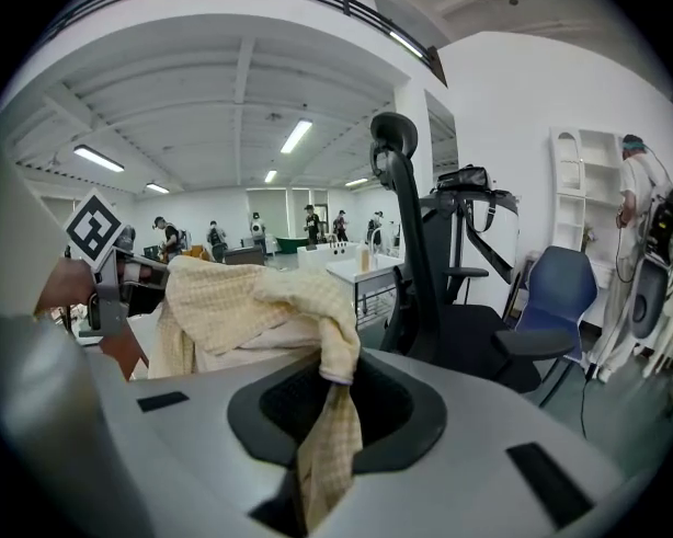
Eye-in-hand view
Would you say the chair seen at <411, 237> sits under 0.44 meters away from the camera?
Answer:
yes
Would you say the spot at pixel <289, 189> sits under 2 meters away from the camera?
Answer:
no
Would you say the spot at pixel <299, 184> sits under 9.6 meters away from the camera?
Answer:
yes
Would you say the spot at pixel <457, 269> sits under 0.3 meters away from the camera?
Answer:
no
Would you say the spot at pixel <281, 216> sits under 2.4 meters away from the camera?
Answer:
no
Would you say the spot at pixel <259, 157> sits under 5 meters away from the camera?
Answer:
yes
